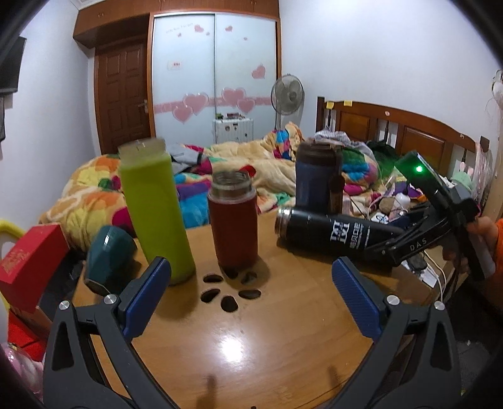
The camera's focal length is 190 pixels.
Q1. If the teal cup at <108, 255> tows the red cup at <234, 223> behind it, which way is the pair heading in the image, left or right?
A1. left

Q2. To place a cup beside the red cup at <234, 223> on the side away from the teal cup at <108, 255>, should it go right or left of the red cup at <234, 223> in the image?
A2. right

